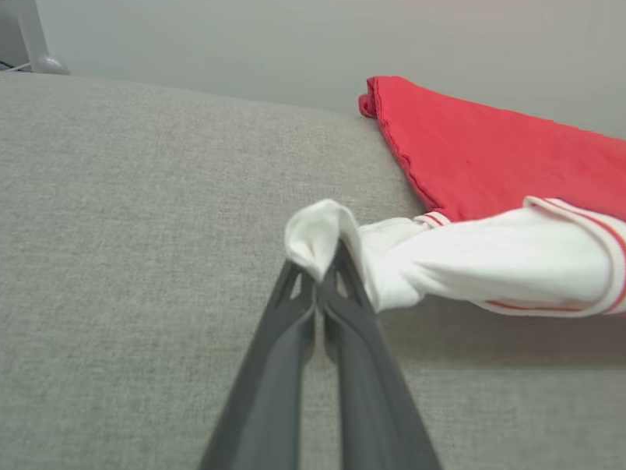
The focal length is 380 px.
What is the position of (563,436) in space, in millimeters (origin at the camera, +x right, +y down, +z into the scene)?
(105, 85, 160)

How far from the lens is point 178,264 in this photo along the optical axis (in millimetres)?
177

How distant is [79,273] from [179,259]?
0.141ft

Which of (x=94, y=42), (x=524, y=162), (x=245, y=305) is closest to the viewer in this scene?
(x=245, y=305)

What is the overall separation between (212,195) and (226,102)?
12.3 centimetres

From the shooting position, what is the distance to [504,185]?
10.81 inches

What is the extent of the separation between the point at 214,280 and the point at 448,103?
28.7 cm

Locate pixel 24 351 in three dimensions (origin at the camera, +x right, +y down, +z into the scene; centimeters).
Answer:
(-10.9, 4.4, 13.8)

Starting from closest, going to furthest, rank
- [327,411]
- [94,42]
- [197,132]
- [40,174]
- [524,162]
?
1. [327,411]
2. [40,174]
3. [197,132]
4. [524,162]
5. [94,42]

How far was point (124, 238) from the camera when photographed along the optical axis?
181 mm

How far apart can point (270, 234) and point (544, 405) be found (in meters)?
0.148

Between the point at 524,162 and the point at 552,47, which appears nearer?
the point at 524,162

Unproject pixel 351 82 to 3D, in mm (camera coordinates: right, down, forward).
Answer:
(55, -217, 533)

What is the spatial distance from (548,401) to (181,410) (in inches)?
6.12

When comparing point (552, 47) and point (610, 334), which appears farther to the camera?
point (552, 47)

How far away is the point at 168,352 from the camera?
14.9 centimetres

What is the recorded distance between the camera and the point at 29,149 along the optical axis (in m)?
0.212

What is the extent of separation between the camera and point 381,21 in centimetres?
47.3

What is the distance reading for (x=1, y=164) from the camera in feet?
0.656

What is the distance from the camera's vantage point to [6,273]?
158 millimetres

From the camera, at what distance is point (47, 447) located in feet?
0.398

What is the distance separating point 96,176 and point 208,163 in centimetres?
6.2

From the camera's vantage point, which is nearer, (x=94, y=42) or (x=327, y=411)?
(x=327, y=411)
